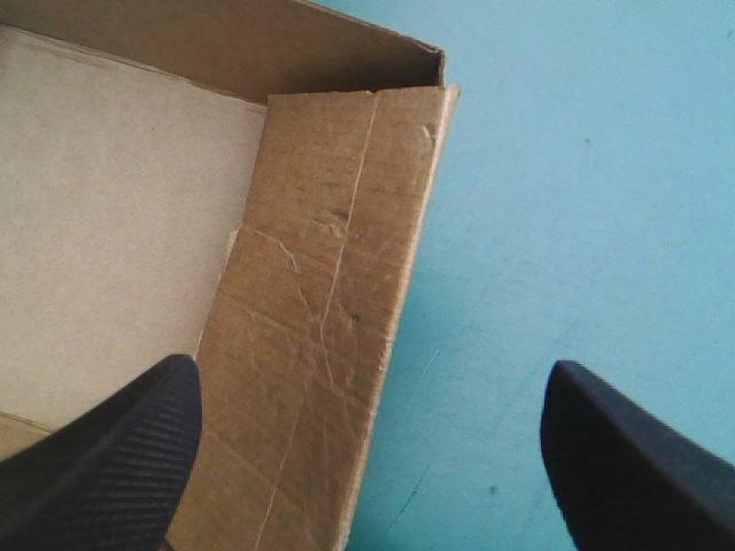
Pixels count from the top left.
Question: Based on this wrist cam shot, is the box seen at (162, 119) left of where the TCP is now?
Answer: yep

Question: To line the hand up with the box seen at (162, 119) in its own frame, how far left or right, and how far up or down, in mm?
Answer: Shift 96 millimeters left and 36 millimeters up.

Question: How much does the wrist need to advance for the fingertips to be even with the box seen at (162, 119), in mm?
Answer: The box seen at (162, 119): 163 millimeters.

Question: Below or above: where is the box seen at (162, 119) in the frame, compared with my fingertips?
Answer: The box seen at (162, 119) appears above the fingertips in the frame.

